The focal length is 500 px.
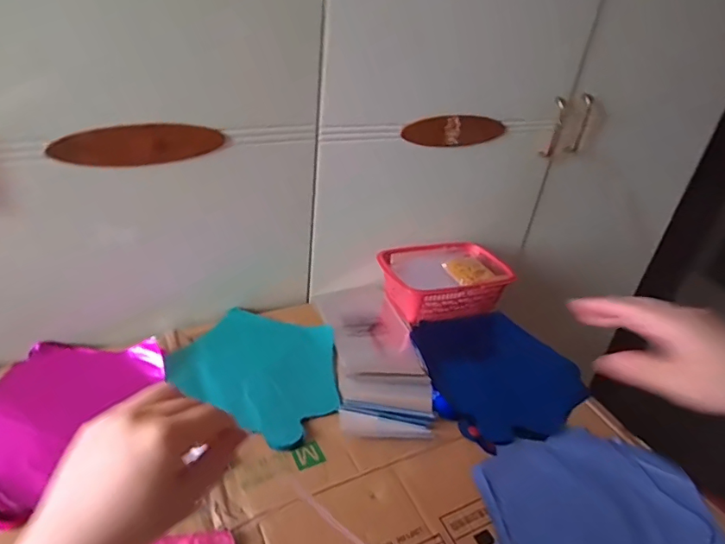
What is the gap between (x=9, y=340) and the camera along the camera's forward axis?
2.151ft

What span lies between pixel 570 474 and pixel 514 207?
579mm

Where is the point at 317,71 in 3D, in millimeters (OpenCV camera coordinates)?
(-60, -265, 655)

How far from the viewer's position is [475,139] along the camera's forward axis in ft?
2.739

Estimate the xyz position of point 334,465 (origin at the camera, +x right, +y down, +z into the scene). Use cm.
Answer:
(-3.2, 22.2, 56.9)

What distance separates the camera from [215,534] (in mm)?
485

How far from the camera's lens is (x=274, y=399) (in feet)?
2.105

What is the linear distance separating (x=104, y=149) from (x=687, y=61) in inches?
49.81

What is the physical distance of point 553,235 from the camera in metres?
1.343

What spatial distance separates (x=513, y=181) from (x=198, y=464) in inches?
34.14

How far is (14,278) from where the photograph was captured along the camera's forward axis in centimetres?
63.9

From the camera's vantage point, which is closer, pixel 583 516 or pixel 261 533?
pixel 261 533

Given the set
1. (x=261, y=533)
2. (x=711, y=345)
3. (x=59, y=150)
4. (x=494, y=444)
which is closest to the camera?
(x=711, y=345)

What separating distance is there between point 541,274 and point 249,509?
3.783 ft

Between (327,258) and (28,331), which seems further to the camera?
(327,258)

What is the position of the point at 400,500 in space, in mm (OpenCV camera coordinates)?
(42, 252, 548)

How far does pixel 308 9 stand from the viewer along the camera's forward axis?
0.618 metres

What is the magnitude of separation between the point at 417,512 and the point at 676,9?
1186 mm

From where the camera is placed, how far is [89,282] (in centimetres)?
68.7

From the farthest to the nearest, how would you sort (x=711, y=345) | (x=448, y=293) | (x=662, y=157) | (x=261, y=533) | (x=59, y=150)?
(x=662, y=157), (x=448, y=293), (x=59, y=150), (x=261, y=533), (x=711, y=345)

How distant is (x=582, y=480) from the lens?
1.997 feet

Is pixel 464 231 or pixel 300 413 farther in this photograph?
pixel 464 231

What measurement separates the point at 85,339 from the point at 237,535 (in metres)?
0.381
